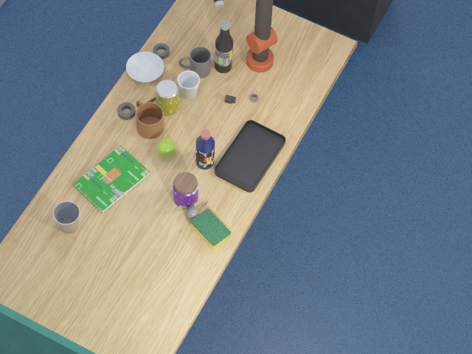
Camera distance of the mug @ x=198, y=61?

approximately 12.1 ft

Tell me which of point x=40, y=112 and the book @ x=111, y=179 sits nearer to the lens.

the book @ x=111, y=179

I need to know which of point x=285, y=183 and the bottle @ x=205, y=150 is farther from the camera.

point x=285, y=183

